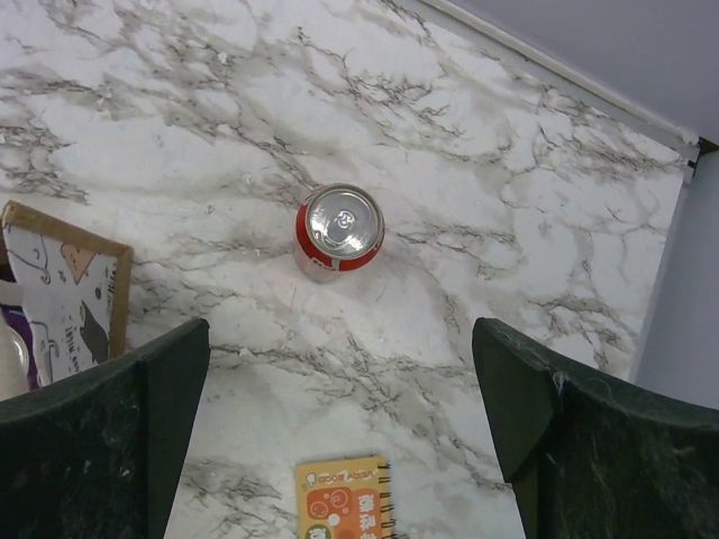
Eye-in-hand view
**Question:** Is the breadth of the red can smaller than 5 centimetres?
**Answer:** No.

